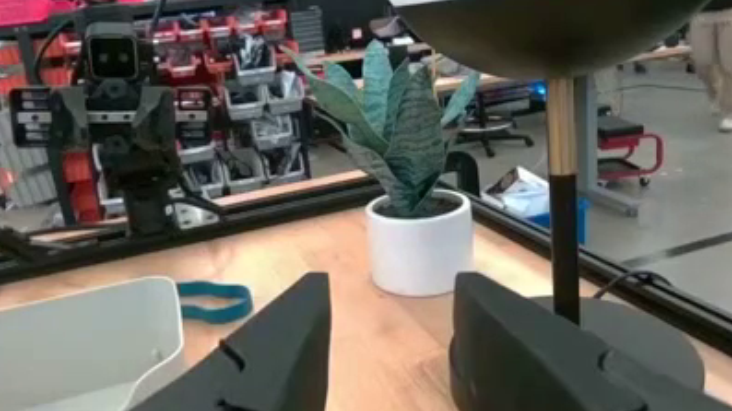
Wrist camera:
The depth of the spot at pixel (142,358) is 43.4 cm.
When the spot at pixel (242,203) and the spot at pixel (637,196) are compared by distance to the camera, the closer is the spot at pixel (242,203).
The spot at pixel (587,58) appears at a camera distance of 28.1 cm.
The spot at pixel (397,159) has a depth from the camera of 49.8 cm.
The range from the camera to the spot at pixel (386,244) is 52.6 cm.
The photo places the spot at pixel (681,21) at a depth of 27.3 cm.
